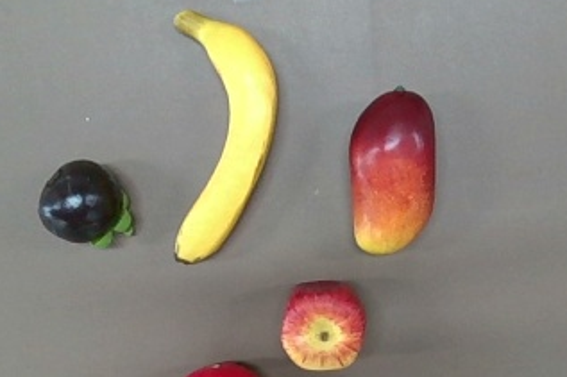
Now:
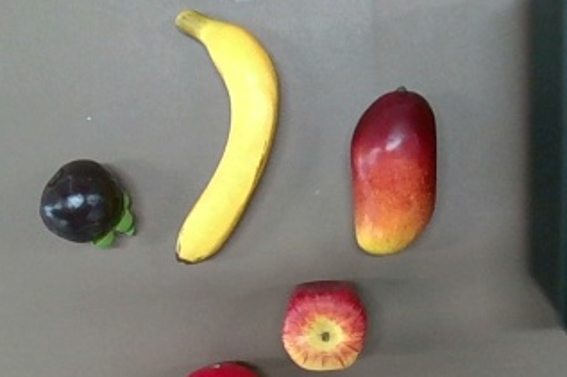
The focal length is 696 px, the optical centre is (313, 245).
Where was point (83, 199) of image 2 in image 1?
[81, 199]
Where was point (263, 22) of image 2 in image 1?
[261, 22]
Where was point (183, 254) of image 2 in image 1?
[182, 254]
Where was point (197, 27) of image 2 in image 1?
[196, 27]
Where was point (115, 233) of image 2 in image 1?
[114, 233]
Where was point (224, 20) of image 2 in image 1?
[222, 20]
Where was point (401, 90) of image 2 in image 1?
[400, 89]
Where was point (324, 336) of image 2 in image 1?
[323, 336]
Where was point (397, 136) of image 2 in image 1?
[396, 136]
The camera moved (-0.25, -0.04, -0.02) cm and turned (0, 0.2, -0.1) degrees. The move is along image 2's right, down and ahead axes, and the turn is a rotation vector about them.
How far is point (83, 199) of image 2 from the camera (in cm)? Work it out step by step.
Same point in image 1: (81, 199)
Lens distortion: small
With the camera's turn undone = (81, 199) rotated by (0, -0.2, 0.1) degrees = (78, 199)
Shift in x = 78 - 83 = -5 px, too small to triangulate
Depth by eye: about 50.9 cm
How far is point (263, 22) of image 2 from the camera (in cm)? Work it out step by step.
Same point in image 1: (261, 22)
Lens distortion: small
With the camera's turn undone = (261, 22) rotated by (0, -0.2, 0.1) degrees = (259, 22)
Shift in x = 259 - 263 = -4 px, too small to triangulate
Depth by eye: about 52.8 cm
